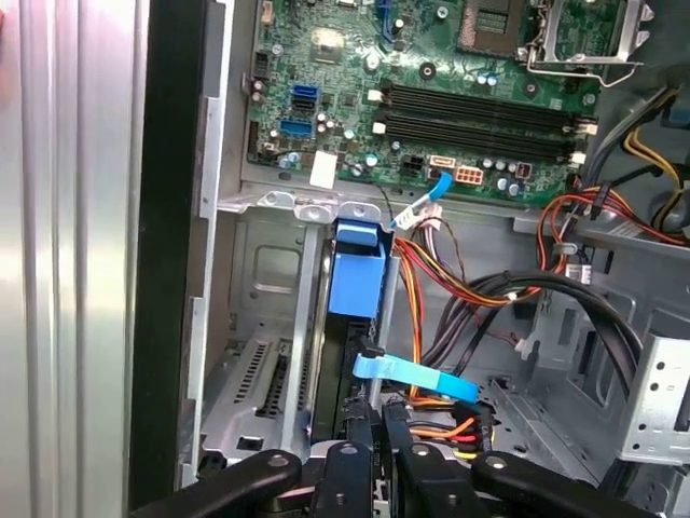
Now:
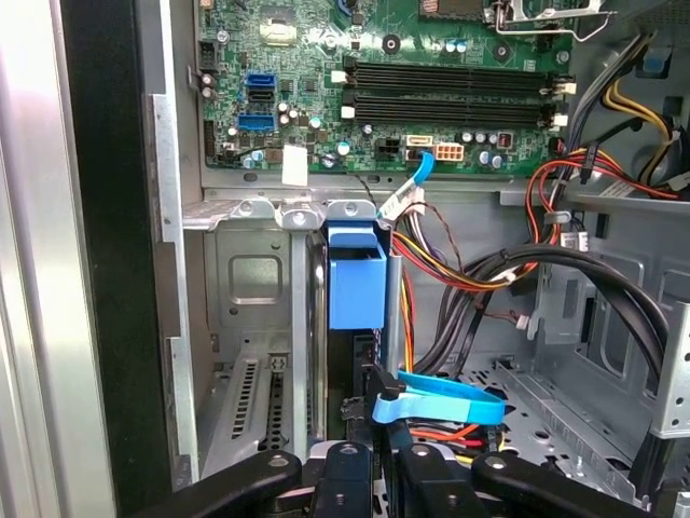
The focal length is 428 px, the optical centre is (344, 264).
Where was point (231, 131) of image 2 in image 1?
[273, 132]
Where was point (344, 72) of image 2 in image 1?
[380, 92]
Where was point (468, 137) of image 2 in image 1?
[488, 163]
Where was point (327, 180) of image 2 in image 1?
[353, 187]
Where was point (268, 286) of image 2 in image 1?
[288, 277]
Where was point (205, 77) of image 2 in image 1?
[257, 83]
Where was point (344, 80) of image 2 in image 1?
[379, 99]
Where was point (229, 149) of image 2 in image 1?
[268, 149]
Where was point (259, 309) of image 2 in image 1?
[276, 296]
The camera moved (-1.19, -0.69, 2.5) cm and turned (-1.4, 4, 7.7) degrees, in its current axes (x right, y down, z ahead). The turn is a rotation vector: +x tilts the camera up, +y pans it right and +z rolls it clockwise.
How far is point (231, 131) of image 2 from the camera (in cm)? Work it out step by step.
Match in image 1: (273, 132)
Lens distortion: small
With the camera's turn undone = (273, 132) rotated by (1.4, -4, -7.7) degrees = (223, 131)
Parallax in x = 223 − 231 = -8 px, too small to triangulate
Estimated depth ≈ 27.7 cm
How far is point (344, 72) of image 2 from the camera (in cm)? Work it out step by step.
Match in image 1: (380, 92)
Lens distortion: small
With the camera's turn undone = (380, 92) rotated by (1.4, -4, -7.7) degrees = (326, 79)
Parallax in x = 326 − 344 = -18 px
Pixels from centre = 326 − 344 = -18 px
Depth = (focal length × move right − pixels from centre × move ahead) ÷ parallax = (428 × (-1.19) − (-18) × 2.5) ÷ (-18) = (-509.32 − (-45)) ÷ (-18) = -464.32 ÷ (-18) = 25.8 cm
